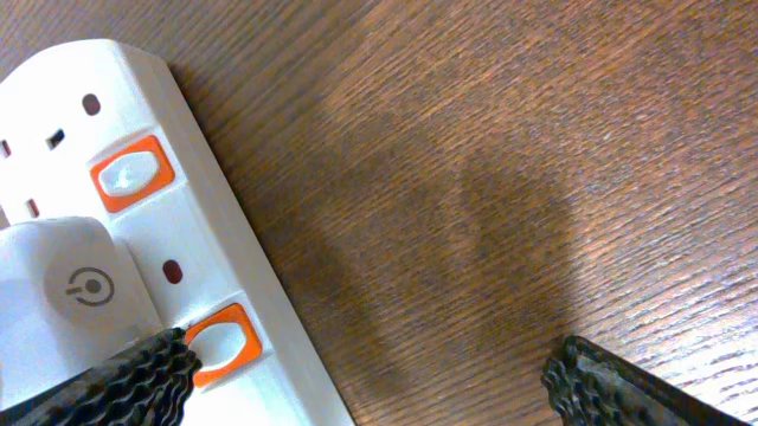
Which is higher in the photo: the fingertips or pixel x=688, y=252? pixel x=688, y=252
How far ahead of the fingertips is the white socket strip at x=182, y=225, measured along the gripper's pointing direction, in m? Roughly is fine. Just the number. 0.02
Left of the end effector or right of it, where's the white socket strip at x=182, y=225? left
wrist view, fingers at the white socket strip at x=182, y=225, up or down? up
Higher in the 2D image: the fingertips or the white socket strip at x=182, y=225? the white socket strip at x=182, y=225
